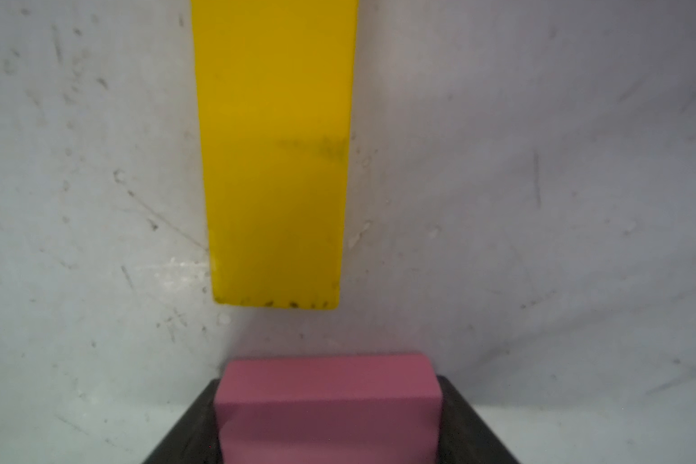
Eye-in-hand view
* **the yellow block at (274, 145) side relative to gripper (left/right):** left
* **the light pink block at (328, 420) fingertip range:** 1.4 centimetres
